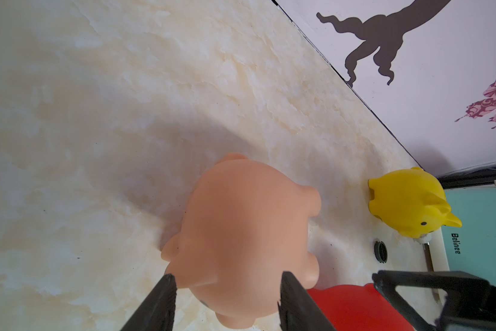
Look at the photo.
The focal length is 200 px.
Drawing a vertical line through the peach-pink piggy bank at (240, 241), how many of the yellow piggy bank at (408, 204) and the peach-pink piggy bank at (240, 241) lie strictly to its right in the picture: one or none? one
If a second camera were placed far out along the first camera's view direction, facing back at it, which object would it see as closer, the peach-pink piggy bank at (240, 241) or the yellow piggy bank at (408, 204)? the yellow piggy bank
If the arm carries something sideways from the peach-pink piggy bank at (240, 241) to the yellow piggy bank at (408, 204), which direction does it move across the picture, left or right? right
